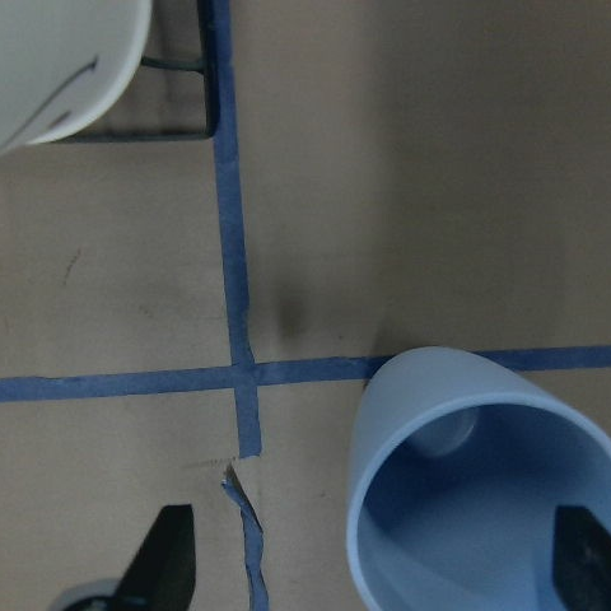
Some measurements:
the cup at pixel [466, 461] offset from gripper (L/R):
Right 4.8 cm
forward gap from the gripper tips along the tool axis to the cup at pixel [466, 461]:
9.3 cm
